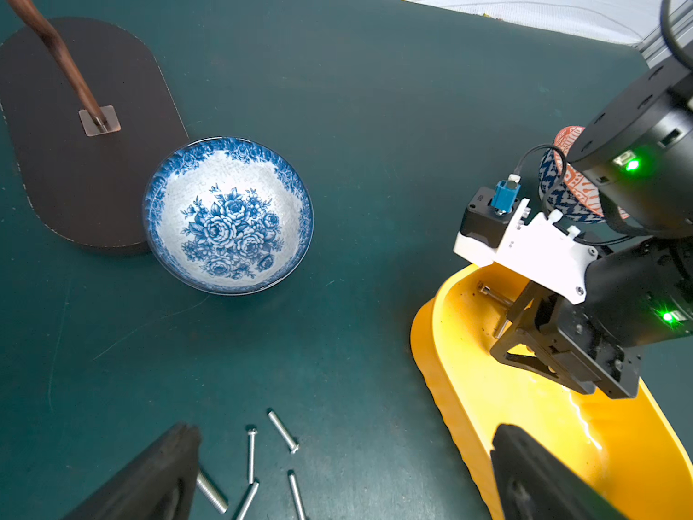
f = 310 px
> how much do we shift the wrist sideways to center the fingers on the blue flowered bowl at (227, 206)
10.2 cm left
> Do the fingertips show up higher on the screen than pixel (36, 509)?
yes
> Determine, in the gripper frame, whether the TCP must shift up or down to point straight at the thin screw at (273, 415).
down
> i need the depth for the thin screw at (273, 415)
23.5 cm
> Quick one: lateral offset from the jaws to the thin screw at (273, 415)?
5.6 cm left
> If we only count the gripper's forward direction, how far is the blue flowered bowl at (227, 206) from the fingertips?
19.6 cm
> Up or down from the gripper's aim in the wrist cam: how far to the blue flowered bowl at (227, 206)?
1.3 cm up
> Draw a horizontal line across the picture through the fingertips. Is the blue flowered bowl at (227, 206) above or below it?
above
